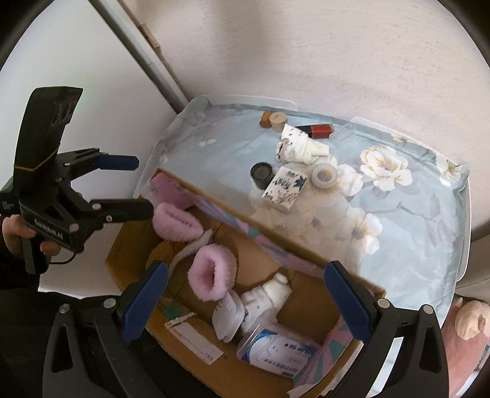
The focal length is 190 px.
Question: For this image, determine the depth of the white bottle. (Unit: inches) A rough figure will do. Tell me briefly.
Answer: Somewhere near 8 inches.

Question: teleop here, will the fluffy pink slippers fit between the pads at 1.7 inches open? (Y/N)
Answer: N.

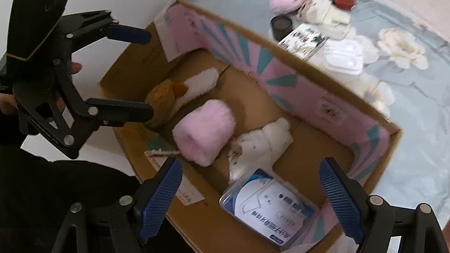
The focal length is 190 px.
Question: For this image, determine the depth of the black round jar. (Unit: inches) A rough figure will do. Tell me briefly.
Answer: Somewhere near 11 inches.

